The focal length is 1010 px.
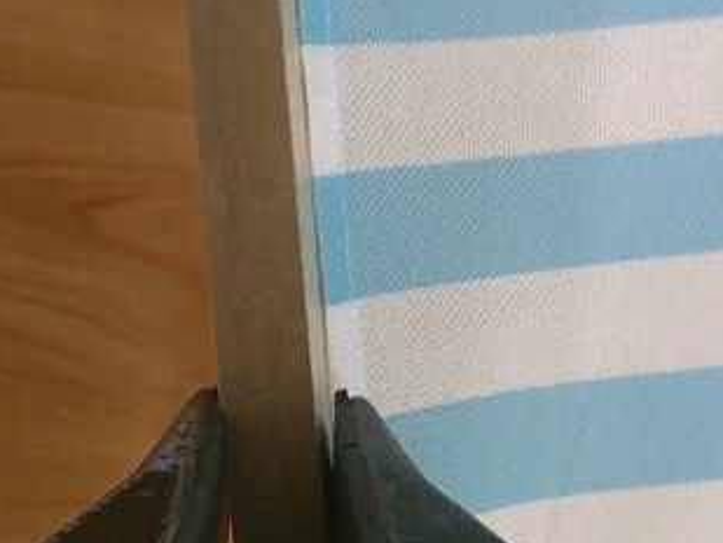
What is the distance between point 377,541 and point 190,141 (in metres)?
0.169

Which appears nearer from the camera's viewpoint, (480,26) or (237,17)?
(237,17)

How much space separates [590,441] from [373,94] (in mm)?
85

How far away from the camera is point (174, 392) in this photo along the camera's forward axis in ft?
0.797

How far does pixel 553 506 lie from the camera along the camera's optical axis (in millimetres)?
211

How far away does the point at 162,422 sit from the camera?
0.792ft

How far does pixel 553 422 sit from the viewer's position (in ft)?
0.698

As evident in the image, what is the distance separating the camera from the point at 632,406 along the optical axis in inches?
8.62

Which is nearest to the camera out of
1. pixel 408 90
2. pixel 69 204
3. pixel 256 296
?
pixel 256 296

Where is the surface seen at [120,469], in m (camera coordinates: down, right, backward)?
(0.047, -0.058, -0.236)

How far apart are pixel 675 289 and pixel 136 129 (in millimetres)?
127

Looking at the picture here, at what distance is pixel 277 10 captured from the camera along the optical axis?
0.422ft

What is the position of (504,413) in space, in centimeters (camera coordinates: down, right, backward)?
(2.9, 2.9, -20.9)

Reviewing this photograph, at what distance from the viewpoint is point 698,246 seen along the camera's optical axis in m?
0.221

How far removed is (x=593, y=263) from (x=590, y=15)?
5.1 centimetres

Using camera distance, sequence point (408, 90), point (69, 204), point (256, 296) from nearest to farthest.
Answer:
point (256, 296) < point (408, 90) < point (69, 204)

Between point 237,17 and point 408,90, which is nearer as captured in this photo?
point 237,17

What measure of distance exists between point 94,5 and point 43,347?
8.0 cm

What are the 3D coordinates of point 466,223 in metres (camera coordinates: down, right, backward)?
(-0.010, 0.021, -0.207)

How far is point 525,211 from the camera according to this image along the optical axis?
0.212m

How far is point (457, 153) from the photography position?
207 millimetres

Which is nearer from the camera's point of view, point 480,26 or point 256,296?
point 256,296

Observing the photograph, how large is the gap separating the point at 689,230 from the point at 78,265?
0.135 meters
